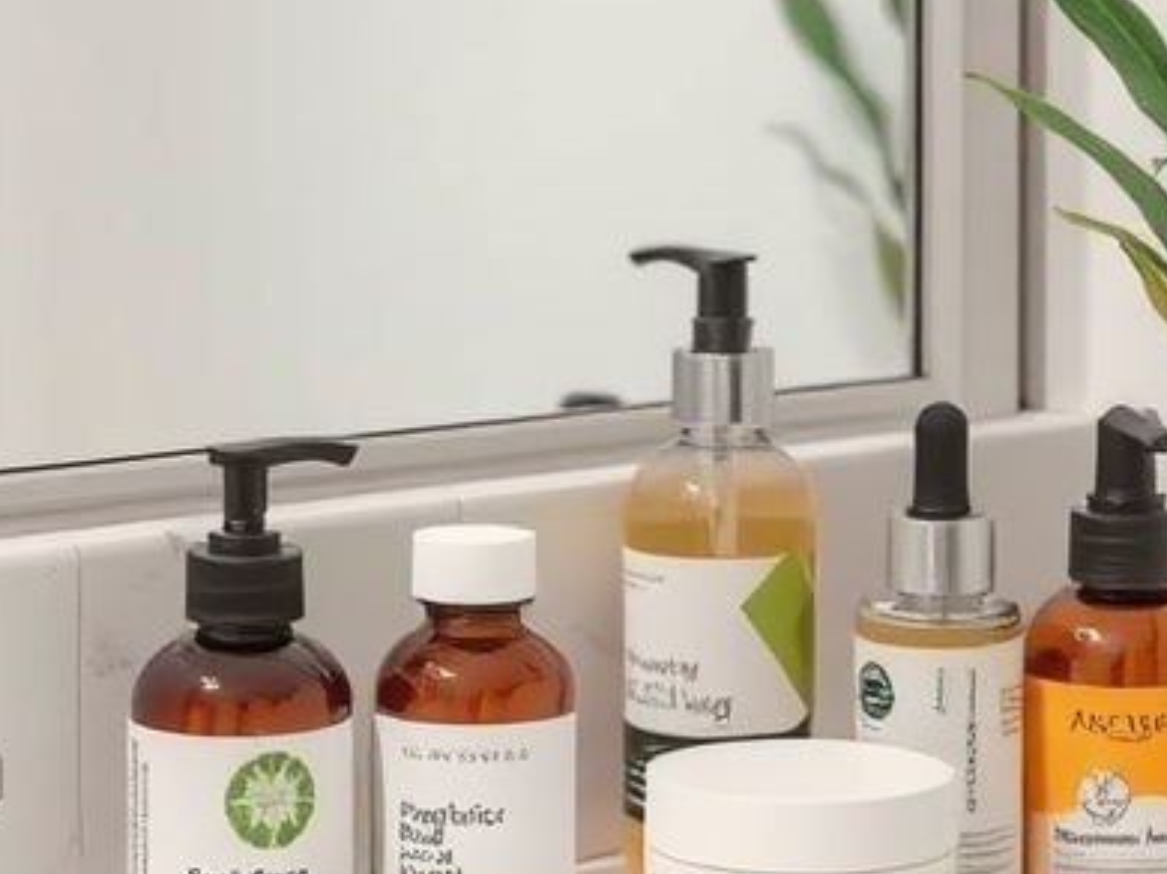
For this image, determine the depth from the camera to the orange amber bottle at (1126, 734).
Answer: Approximately 4.7 ft.
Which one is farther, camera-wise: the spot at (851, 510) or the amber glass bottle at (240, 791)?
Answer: The spot at (851, 510) is farther.
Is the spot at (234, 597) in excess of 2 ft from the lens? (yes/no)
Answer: yes
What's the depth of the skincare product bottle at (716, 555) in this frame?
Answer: 4.9 ft.
